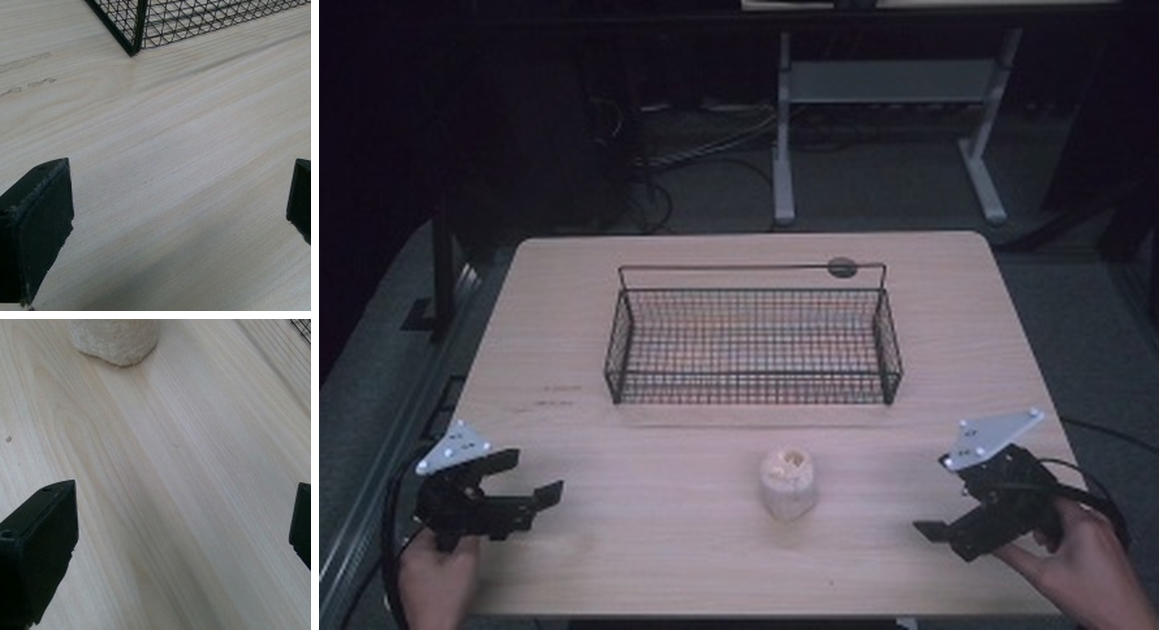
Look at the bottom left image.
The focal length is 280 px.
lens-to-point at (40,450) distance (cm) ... 18.7
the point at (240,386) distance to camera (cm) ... 20.2
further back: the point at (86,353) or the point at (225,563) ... point at (86,353)
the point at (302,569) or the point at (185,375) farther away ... point at (185,375)
